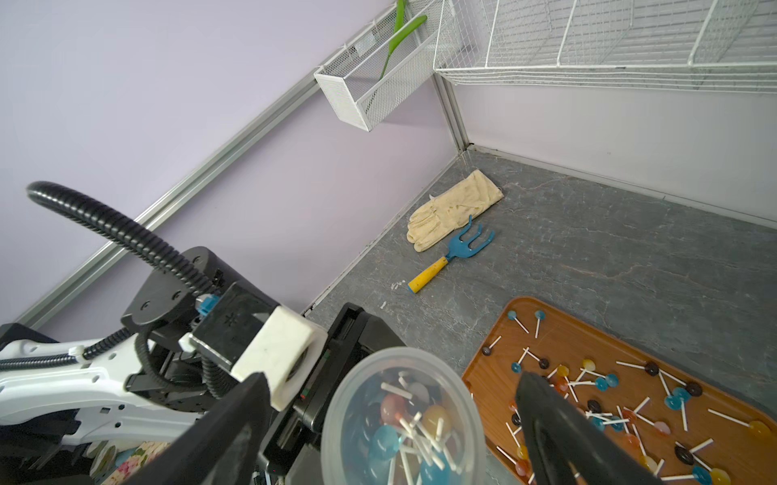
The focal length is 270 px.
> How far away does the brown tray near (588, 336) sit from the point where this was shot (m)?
0.409
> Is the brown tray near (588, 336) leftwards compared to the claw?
no
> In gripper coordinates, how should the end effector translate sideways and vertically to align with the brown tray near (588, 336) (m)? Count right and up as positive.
[0.294, -0.221]
